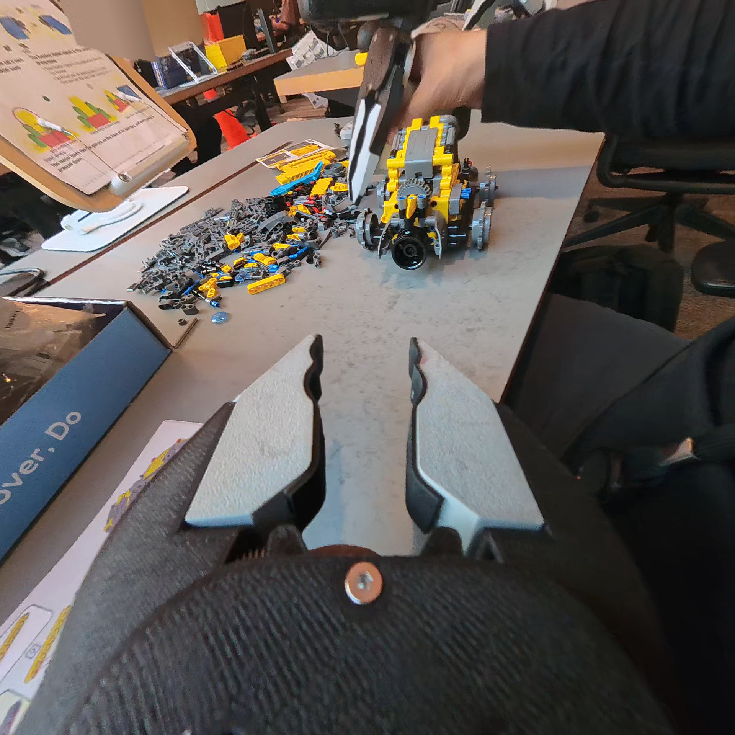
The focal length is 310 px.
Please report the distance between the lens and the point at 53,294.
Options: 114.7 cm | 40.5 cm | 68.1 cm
40.5 cm
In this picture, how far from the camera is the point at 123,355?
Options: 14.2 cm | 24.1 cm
24.1 cm
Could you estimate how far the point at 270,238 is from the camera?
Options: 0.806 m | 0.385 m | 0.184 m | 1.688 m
0.385 m
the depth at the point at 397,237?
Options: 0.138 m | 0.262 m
0.262 m
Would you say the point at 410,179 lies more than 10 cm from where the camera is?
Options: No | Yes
Yes
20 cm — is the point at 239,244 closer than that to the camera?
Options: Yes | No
No
